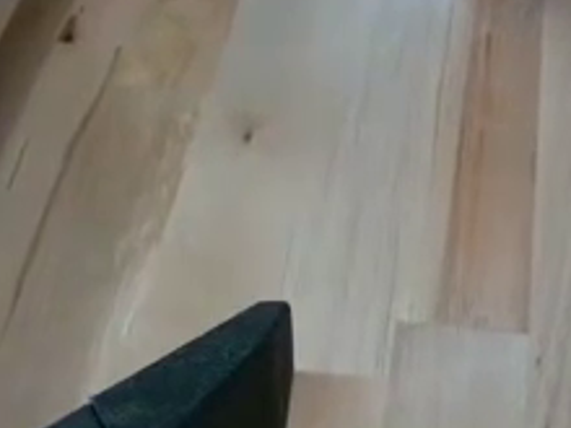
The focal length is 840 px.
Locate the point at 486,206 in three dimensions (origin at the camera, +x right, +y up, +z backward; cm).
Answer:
(7.3, 0.3, -29.9)

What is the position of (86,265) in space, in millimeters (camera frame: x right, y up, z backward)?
(-68, -18, -312)

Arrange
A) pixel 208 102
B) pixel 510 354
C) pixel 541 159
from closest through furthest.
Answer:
pixel 510 354 → pixel 541 159 → pixel 208 102

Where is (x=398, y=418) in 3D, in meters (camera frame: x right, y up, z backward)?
(0.036, -0.064, -0.264)

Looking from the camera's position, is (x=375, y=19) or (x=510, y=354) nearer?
(x=510, y=354)

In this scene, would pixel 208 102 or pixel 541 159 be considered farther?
pixel 208 102

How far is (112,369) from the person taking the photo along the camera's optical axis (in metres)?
0.289

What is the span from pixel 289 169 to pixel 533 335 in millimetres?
110

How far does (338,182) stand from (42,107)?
0.128m

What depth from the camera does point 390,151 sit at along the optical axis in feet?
1.043

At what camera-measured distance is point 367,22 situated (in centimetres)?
35.6

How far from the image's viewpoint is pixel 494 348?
0.270 metres

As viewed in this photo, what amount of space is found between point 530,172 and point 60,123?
0.612ft

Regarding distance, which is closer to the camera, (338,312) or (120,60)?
(338,312)

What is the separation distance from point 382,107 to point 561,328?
4.46 inches

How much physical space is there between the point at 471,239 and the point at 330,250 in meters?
0.050

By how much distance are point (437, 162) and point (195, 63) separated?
11.2cm

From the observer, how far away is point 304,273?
11.67 inches

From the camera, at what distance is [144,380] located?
0.274 feet

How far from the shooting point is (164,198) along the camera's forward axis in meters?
0.323

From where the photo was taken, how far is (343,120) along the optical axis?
0.329m

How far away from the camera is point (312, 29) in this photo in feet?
1.176

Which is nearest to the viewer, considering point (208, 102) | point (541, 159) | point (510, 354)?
point (510, 354)
